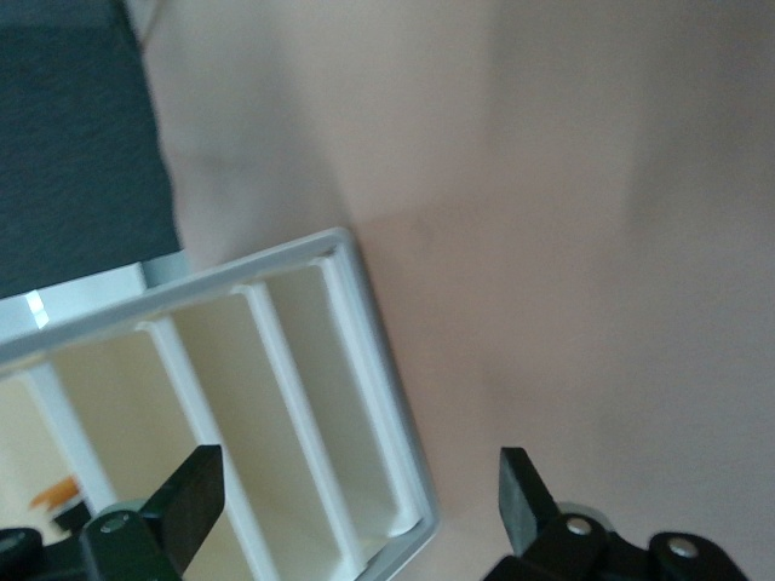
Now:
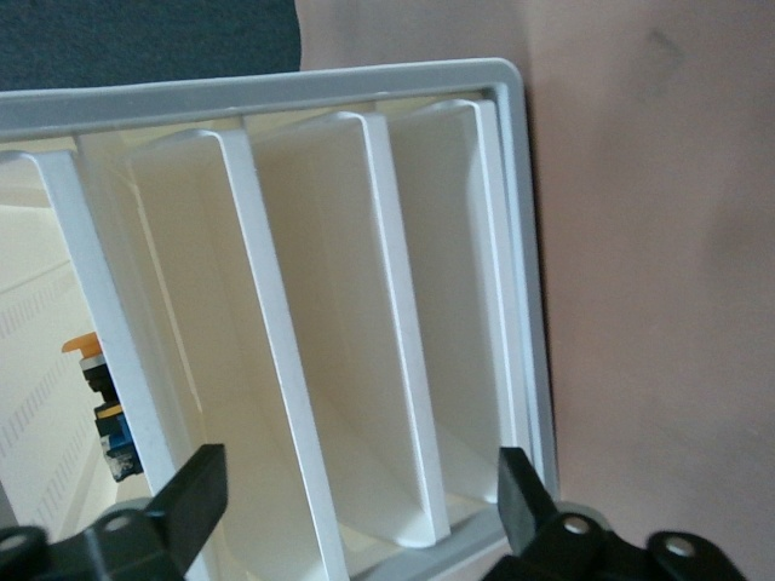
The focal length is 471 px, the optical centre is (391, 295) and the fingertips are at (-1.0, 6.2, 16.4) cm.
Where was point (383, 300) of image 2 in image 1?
[285, 408]
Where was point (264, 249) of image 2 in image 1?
[195, 394]
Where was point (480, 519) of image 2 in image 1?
[385, 553]
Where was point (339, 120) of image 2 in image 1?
[233, 294]
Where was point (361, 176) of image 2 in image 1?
[254, 327]
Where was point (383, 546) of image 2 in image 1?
out of view
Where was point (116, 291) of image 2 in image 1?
[88, 441]
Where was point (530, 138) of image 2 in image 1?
[366, 272]
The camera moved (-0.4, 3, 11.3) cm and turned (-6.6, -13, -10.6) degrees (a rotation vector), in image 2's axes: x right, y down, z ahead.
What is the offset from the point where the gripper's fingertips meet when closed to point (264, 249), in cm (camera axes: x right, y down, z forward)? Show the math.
In image 1: (195, 394)
Lens distortion: small
Without the rotation = (195, 394) rotated by (6.6, 13, 10.6) degrees = (304, 309)
Parallax in y = 309 − 249 = 60 px
Pixels from centre = 309 − 295 = 14 px
Depth = (focal length × move down − pixels from centre × move ahead) ÷ parallax = (471 × 3 − 14 × 11.3) ÷ 60 = (1413 − 158.2) ÷ 60 = 1254.8 ÷ 60 = 20.9 cm
Right of the camera = (x − centre x) × depth ÷ focal length = (264 − 391) × 20.9 ÷ 471 = -5.6 cm
Down from the camera = (y − centre y) × depth ÷ focal length = (249 − 295) × 20.9 ÷ 471 = -2.0 cm
Offset = (right, down, depth) − fingertips = (-5.6, -2.0, 20.9) − (-1.0, 6.2, 16.4) = (-4.6, -8.2, 4.5) cm
Between the fingers? no
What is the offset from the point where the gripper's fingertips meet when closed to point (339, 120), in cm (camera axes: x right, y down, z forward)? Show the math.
In image 1: (233, 294)
Lens distortion: small
Without the rotation = (233, 294) rotated by (6.6, 13, 10.6) degrees = (352, 222)
Parallax in y = 222 − 120 = 102 px
Pixels from centre = 222 − 295 = -73 px
Depth = (focal length × move down − pixels from centre × move ahead) ÷ parallax = (471 × 3 − (-73) × 11.3) ÷ 102 = (1413 − (-824.9)) ÷ 102 = 2237.9 ÷ 102 = 21.9 cm
Right of the camera = (x − centre x) × depth ÷ focal length = (339 − 391) × 21.9 ÷ 471 = -2.4 cm
Down from the camera = (y − centre y) × depth ÷ focal length = (120 − 295) × 21.9 ÷ 471 = -8.1 cm
Offset = (right, down, depth) − fingertips = (-2.4, -8.1, 21.9) − (-1.0, 6.2, 16.4) = (-1.4, -14.3, 5.5) cm
Between the fingers? no
